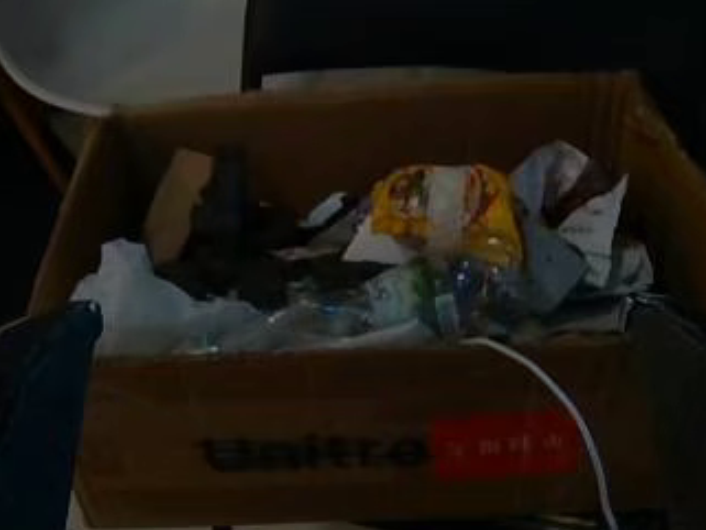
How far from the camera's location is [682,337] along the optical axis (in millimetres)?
100

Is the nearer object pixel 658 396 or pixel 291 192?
pixel 658 396

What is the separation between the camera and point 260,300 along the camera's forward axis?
0.57 m

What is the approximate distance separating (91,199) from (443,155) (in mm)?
294

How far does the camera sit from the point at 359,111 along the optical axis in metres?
0.74

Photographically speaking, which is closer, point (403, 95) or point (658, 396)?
point (658, 396)

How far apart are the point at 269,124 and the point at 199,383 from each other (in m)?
0.29

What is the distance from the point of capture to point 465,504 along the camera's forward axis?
1.937 feet

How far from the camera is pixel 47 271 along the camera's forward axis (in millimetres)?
573

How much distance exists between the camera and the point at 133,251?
22.34 inches

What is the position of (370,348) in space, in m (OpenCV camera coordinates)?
(0.009, 0.045, 0.503)

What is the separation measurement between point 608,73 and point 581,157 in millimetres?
125

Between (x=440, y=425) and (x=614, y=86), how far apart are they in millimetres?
336

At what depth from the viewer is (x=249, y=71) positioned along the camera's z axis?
801 millimetres

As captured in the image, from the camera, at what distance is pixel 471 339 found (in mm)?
504

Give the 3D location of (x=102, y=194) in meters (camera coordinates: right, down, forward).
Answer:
(-0.193, -0.054, 0.677)

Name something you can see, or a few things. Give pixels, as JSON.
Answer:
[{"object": "white cable", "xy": [592, 449]}]
